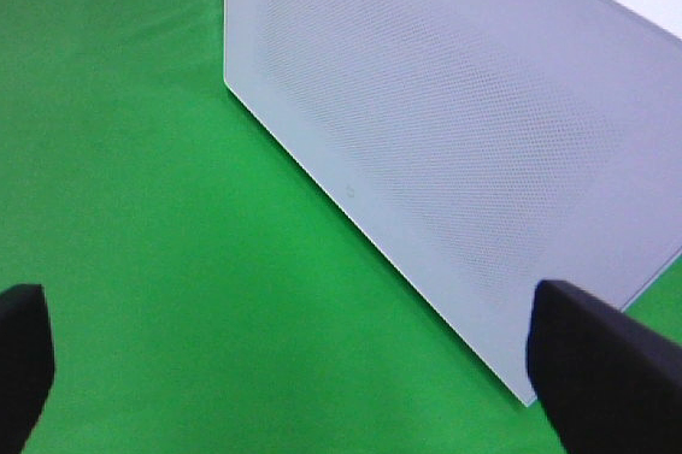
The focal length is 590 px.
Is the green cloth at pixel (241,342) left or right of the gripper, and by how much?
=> Left by 3.0 cm.
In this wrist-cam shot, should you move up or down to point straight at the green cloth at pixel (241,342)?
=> Down.
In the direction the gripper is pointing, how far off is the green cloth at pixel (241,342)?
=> 21.0 cm.
